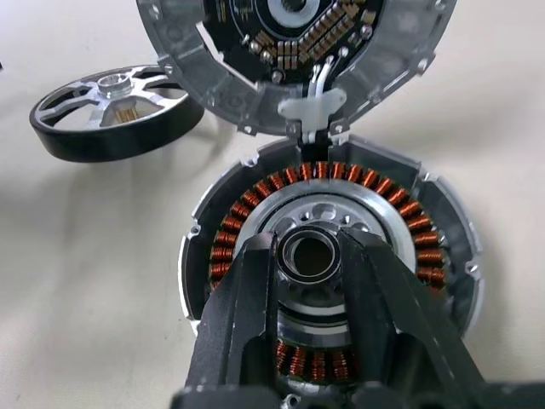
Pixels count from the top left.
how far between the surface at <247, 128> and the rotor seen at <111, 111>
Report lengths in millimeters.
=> 80
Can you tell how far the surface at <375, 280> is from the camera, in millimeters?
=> 73
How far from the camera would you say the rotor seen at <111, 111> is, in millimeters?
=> 160
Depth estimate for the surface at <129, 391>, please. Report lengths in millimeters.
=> 115
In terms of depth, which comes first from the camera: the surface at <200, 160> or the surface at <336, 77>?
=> surface at <336, 77>
